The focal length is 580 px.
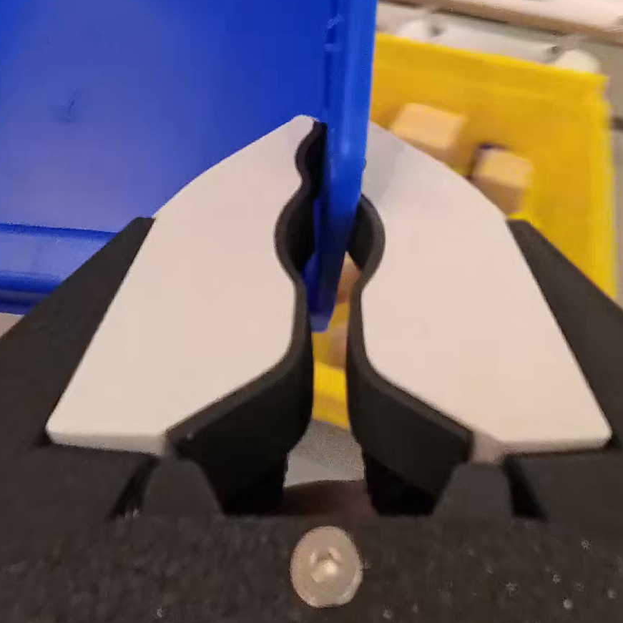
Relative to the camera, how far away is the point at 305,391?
8.1 centimetres

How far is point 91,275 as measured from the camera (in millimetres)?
86

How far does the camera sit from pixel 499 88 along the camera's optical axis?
1.448ft

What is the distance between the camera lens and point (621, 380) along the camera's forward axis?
73 mm

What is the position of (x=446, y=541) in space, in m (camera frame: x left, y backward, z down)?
(-0.012, -0.057, 0.019)

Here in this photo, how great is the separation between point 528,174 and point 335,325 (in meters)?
0.20

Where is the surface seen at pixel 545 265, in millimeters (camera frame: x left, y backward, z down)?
(-35, -86, -8)

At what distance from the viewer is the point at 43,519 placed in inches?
2.50

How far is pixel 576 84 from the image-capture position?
16.36 inches

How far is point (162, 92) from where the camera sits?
0.20 meters

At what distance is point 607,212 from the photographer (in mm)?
335

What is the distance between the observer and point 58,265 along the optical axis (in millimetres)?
132

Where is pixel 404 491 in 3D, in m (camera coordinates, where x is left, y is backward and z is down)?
(-0.049, -0.326, 0.086)
